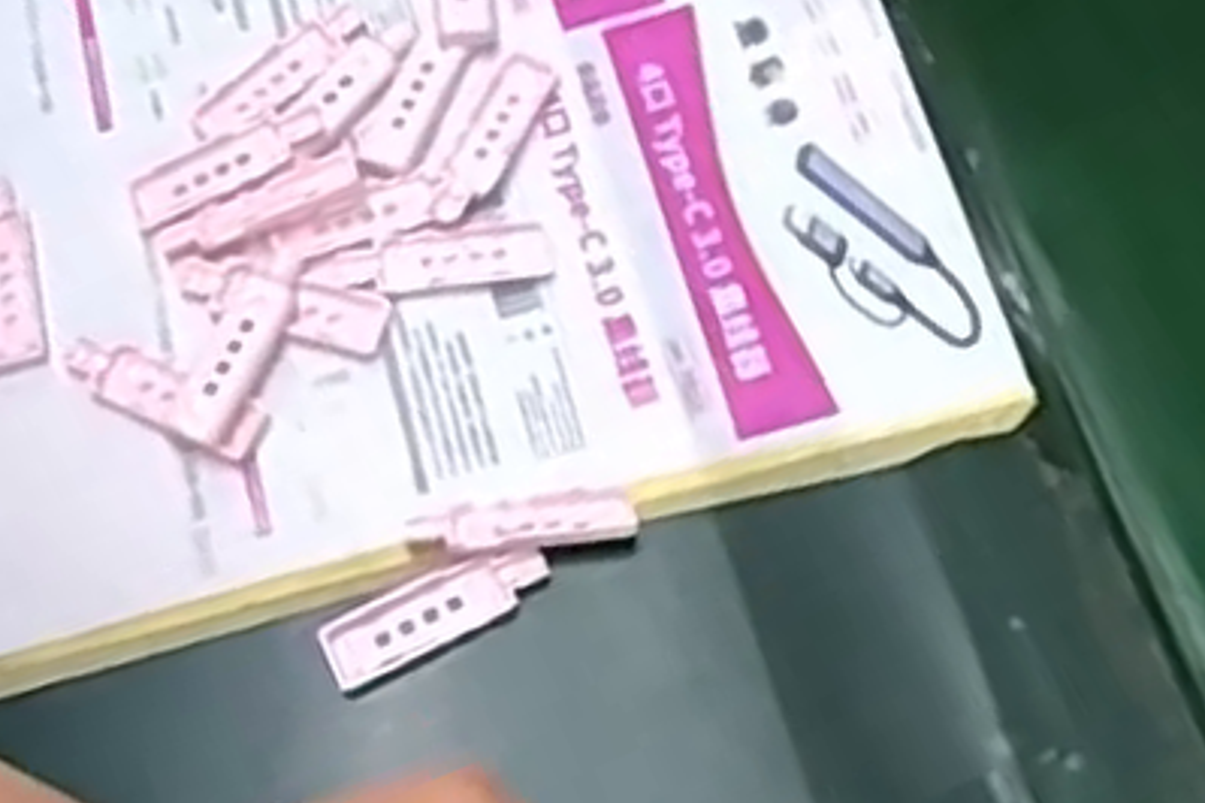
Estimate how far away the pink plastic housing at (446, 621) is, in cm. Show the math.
Edges: (327, 666), (546, 556)
Actual span ~ 5.7 cm
Span in pixels = sqrt((546 - 327)**2 + (666 - 556)**2) = 245 px
Focal length ~ 1860 px
Distance = focal length * actual span / span in pixels = 1860 * 5.7 / 245 = 43.3 cm
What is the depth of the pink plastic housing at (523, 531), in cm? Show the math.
Edges: (405, 539), (636, 514)
Actual span ~ 5.4 cm
Span in pixels = sqrt((636 - 405)**2 + (539 - 514)**2) = 232 px
Distance = focal length * actual span / span in pixels = 1860 * 5.4 / 232 = 43.3 cm
